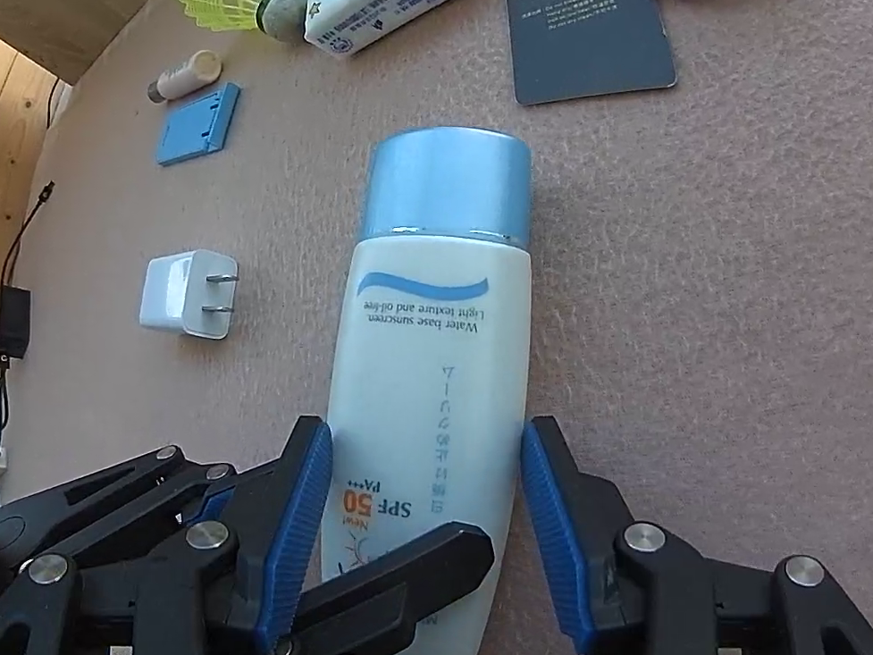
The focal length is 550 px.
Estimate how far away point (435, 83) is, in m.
0.181
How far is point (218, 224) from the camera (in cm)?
24.7
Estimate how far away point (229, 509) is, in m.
0.085
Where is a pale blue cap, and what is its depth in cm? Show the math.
Location: (448, 182)
Edge pixels: (368, 181), (529, 190)
Span in pixels = √((529 - 368)² + (190 - 181)²) = 161 px
True span ≈ 3.9 cm
Depth = focal length · true span / span in pixels = 550 · 3.9 / 161 = 13.3 cm
